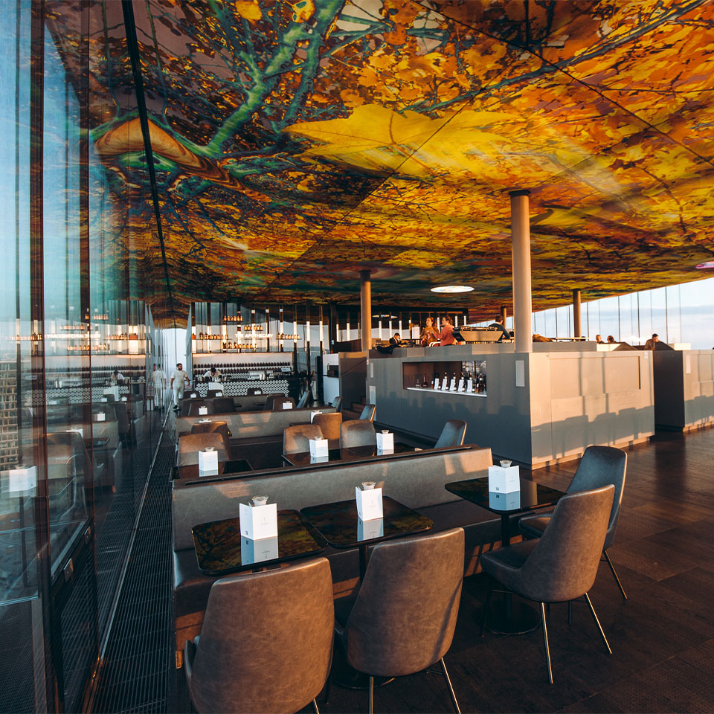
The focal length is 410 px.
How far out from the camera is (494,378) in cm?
627

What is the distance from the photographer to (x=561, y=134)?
4648 millimetres

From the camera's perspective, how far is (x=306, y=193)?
601 centimetres

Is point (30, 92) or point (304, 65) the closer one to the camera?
point (30, 92)

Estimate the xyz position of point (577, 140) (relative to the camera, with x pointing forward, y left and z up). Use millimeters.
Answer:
(4766, -2545, 2502)

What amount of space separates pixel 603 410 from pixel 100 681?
22.5 ft

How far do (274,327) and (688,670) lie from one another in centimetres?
1697

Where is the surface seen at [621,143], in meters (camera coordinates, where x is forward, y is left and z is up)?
(4.89, -3.13, 2.52)

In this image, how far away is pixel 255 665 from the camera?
4.17ft

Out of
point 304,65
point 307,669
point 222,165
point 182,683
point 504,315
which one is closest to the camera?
point 307,669

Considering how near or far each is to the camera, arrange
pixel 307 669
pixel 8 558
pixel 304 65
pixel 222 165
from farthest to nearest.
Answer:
pixel 222 165, pixel 304 65, pixel 307 669, pixel 8 558

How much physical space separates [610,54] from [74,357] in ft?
14.4

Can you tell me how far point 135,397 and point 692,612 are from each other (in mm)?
5028

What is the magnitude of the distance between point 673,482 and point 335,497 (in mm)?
4491

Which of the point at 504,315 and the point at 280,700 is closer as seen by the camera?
the point at 280,700

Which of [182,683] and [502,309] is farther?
[502,309]

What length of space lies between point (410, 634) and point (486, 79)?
4.15m

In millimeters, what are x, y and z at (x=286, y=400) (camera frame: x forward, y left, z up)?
(7098, 1208, -748)

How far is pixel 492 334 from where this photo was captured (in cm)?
925

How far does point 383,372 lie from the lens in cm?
942

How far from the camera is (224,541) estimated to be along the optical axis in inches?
79.4

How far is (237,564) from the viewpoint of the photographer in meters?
1.74

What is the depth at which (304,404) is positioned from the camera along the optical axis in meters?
8.33
